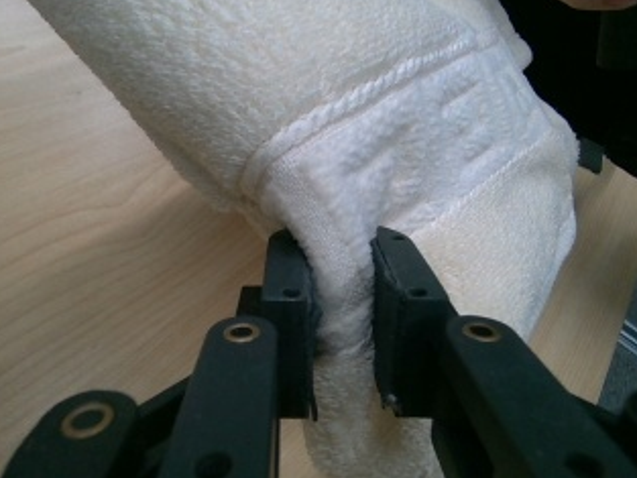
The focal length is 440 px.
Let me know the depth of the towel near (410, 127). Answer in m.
Its depth is about 0.117 meters.
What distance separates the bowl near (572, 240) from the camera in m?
This photo doesn't show any bowl.
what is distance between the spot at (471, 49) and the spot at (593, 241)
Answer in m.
roughly 0.234 meters
